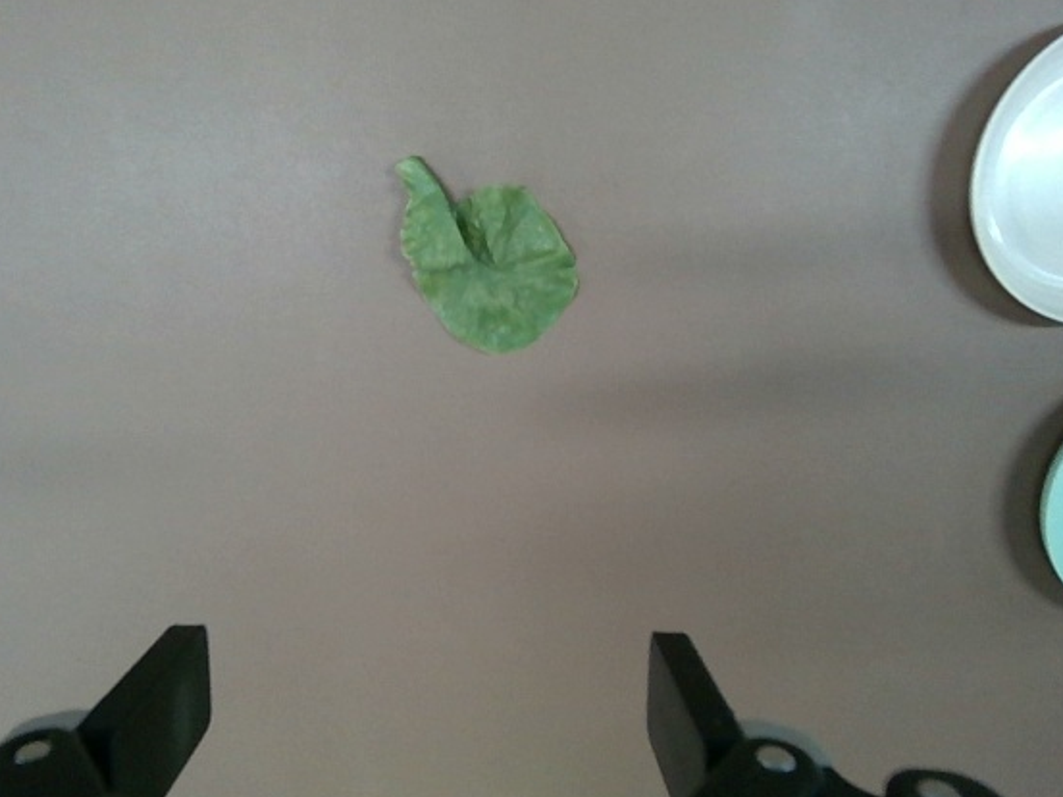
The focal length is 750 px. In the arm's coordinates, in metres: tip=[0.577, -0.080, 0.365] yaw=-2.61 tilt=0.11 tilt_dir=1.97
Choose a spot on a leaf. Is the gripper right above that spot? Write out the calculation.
Leaf: at (492, 258)
Where the gripper would land: (470, 371)
Gap right in the picture: about 0.017 m
Gap up in the picture: about 0.079 m
Picture right, in the arm's axes = (cos(yaw), sin(yaw)) = (cos(-2.61), sin(-2.61)) = (-0.862, -0.507)
Picture up, in the arm's axes = (-sin(yaw), cos(yaw)) = (0.507, -0.862)
Move = gap right * picture right + gap up * picture up = 0.017 * (-0.862, -0.507) + 0.079 * (0.507, -0.862) = (0.025, -0.077) m
Goal = tip + move = (0.577, -0.080) + (0.025, -0.077) = (0.602, -0.157) m
Length of the move = sqrt(0.025^2 + (-0.077)^2) = 0.081 m
Lined up (within 0.02 m)? 0.081 >= 0.02, so no
